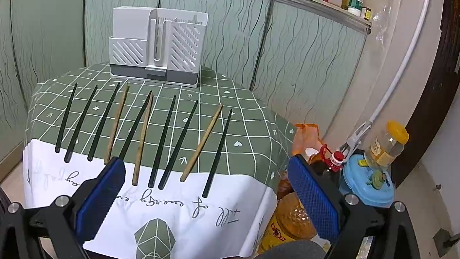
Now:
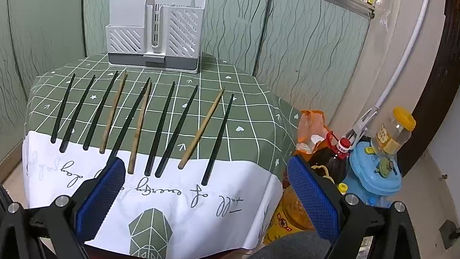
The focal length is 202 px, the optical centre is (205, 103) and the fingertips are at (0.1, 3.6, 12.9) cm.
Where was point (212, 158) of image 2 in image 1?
[212, 171]
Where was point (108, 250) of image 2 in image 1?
[111, 256]
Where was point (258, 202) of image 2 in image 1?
[254, 214]
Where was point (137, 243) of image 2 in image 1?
[143, 251]
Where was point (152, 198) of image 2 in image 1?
[156, 208]
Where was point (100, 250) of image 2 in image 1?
[100, 256]
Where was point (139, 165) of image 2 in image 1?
[143, 177]
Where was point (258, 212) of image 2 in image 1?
[253, 222]
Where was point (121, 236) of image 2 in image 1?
[127, 245]
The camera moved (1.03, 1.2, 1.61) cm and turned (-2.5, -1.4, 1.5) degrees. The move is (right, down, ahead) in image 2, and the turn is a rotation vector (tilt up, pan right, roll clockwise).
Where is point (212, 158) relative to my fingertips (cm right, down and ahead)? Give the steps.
In image 1: (212, 171)
Lens distortion: small
With the camera's turn undone = (212, 171) rotated by (2.5, 1.4, -1.5) degrees = (218, 161)
Shift in x = 218 - 212 = 6 px, too small to triangulate
Depth ~ 28.9 cm
Right of the camera = (x - centre x) * depth / focal length = (212 - 205) * 28.9 / 202 = 1.0 cm
Down from the camera = (y - centre y) * depth / focal length = (158 - 103) * 28.9 / 202 = 7.9 cm
Offset = (right, down, depth) - fingertips = (1.0, 7.9, 28.9) - (0.1, 3.6, 12.9) = (0.9, 4.3, 16.0) cm
Between the fingers? no
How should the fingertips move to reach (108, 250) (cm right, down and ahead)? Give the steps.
In image 1: (111, 256)
Lens distortion: too large to triangulate
Depth ~ 14.8 cm
Right of the camera ~ -9.9 cm
Down from the camera ~ 15.1 cm
Offset = (right, down, depth) - fingertips = (-9.9, 15.1, 14.8) - (0.1, 3.6, 12.9) = (-10.0, 11.5, 1.9) cm
Between the fingers? no
